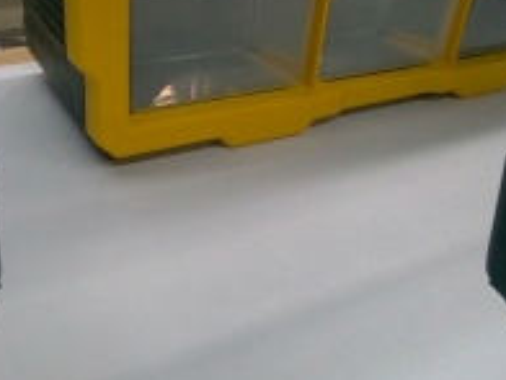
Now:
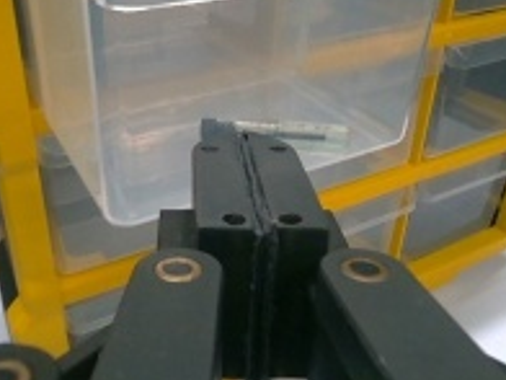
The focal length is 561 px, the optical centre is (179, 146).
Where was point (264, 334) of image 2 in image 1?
moved
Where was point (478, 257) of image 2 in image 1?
out of view
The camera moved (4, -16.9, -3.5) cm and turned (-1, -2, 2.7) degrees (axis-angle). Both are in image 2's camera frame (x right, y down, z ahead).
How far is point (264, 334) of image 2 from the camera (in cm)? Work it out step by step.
Match in image 1: it moved, so can't triangulate
Estimated depth ~ 8.7 cm
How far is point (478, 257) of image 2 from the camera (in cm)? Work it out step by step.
Match in image 1: out of view, so can't triangulate
Estimated depth ~ 44.3 cm
